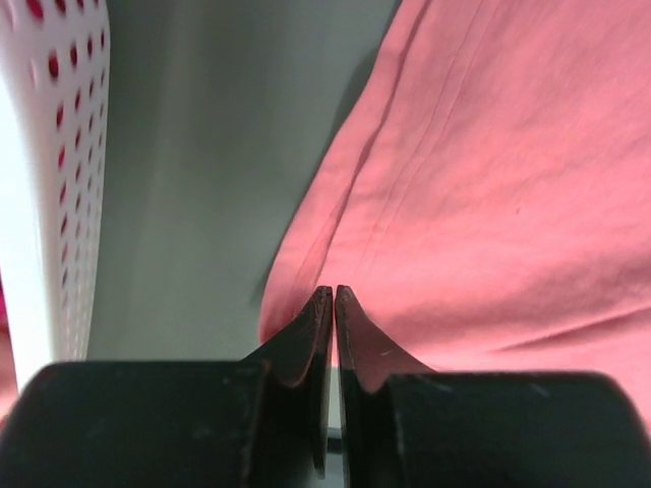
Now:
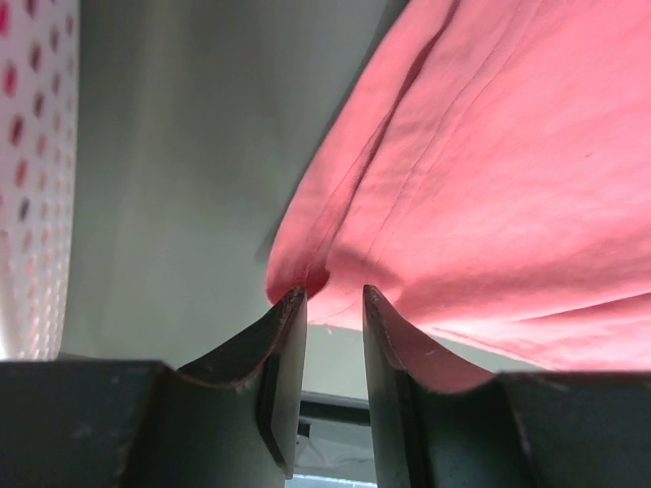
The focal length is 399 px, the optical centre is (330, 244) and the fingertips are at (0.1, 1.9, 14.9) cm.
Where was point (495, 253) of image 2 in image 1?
[455, 295]
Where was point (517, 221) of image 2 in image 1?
[468, 266]
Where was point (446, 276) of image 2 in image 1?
[414, 316]
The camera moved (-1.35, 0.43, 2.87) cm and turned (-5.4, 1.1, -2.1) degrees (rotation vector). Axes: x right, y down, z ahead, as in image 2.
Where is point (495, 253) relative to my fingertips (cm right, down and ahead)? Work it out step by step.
Match in image 1: (455, 295)
Lens distortion: small
Without the rotation = (455, 295) rotated by (5.4, -1.1, 2.1) degrees = (444, 261)
Disparity in x = 444 - 495 = -51 px
Pixels from centre = 444 - 330 = 114 px
Depth = (focal length * move right - pixels from centre * move ahead) / disparity = (399 * (-1.35) - 114 * 2.87) / (-51) = (-538.65 - 327.18) / (-51) = -865.83 / (-51) = 17.0 cm
Right of the camera = (x - centre x) * depth / focal length = (495 - 330) * 17.0 / 399 = 7.0 cm
Down from the camera = (y - centre y) * depth / focal length = (253 - 244) * 17.0 / 399 = 0.4 cm
Offset = (right, down, depth) - fingertips = (7.0, 0.4, 17.0) - (0.1, 1.9, 14.9) = (6.9, -1.5, 2.1) cm
Between the fingers? no
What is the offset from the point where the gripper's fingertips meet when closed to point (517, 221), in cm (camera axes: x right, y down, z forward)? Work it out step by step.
Match in image 1: (468, 266)
Lens distortion: small
Without the rotation = (468, 266) rotated by (5.4, -1.1, 2.1) degrees = (459, 233)
Disparity in x = 459 - 517 = -58 px
Pixels from centre = 459 - 330 = 129 px
Depth = (focal length * move right - pixels from centre * move ahead) / disparity = (399 * (-1.35) - 129 * 2.87) / (-58) = (-538.65 - 370.23) / (-58) = -908.88 / (-58) = 15.7 cm
Right of the camera = (x - centre x) * depth / focal length = (517 - 330) * 15.7 / 399 = 7.4 cm
Down from the camera = (y - centre y) * depth / focal length = (221 - 244) * 15.7 / 399 = -0.9 cm
Offset = (right, down, depth) - fingertips = (7.4, -0.9, 15.7) - (0.1, 1.9, 14.9) = (7.3, -2.8, 0.8) cm
Between the fingers? no
